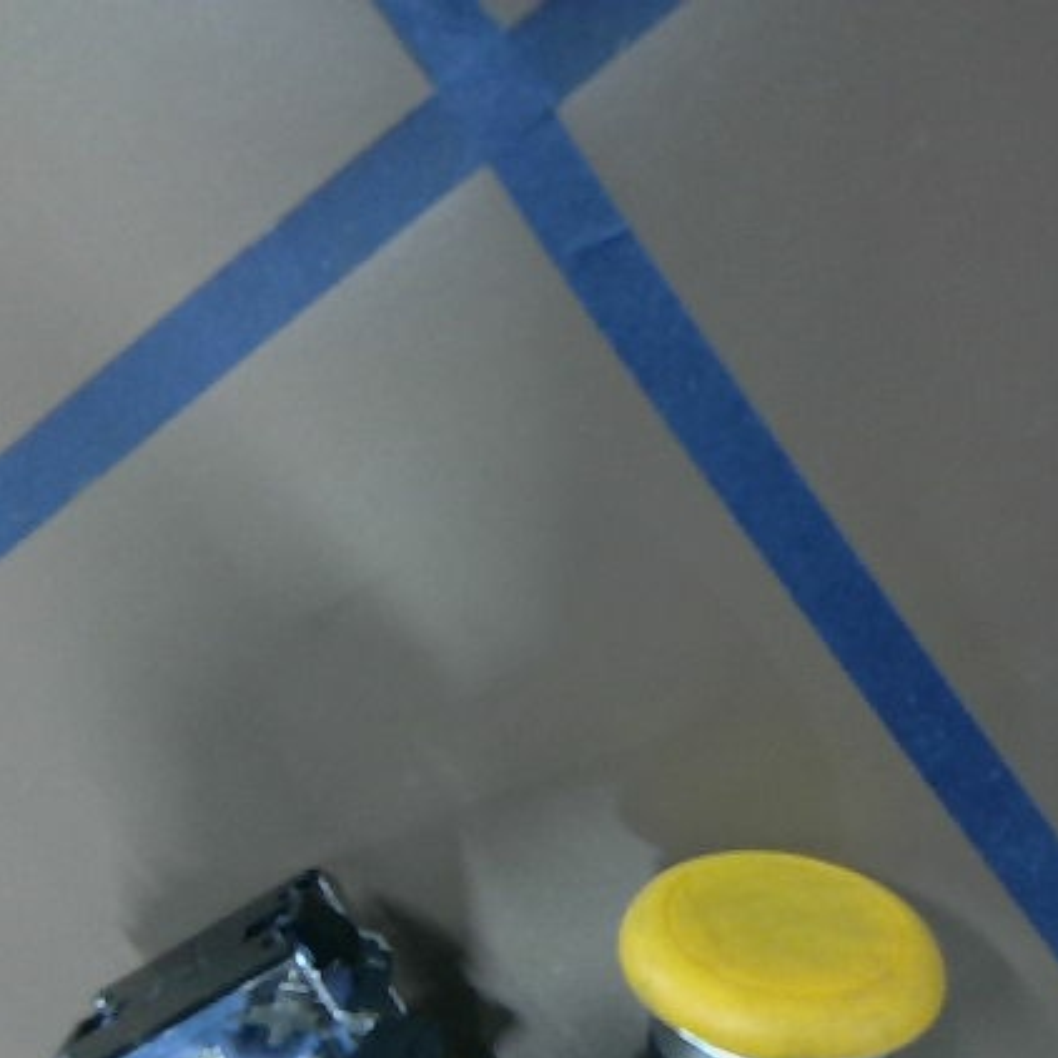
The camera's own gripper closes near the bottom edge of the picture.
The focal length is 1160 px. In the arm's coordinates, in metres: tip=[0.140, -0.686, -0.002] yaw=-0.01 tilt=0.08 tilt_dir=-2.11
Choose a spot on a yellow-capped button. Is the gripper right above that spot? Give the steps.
Yellow-capped button: at (783, 953)
Where the gripper would land: (776, 1023)
Gap right in the picture: about 0.000 m
Gap up in the picture: about 0.021 m
Picture right, in the arm's axes = (cos(yaw), sin(yaw)) = (cos(-0.01), sin(-0.01)) = (1.000, -0.010)
Picture up, in the arm's axes = (-sin(yaw), cos(yaw)) = (0.010, 1.000)
Move = gap right * picture right + gap up * picture up = 0.000 * (1.000, -0.010) + 0.021 * (0.010, 1.000) = (0.000, 0.021) m
Target = tip + move = (0.140, -0.686) + (0.000, 0.021) = (0.140, -0.665) m
Distance to move = sqrt(0.000^2 + 0.021^2) = 0.021 m
Lined up (within 0.02 m)? 0.021 >= 0.02, so no
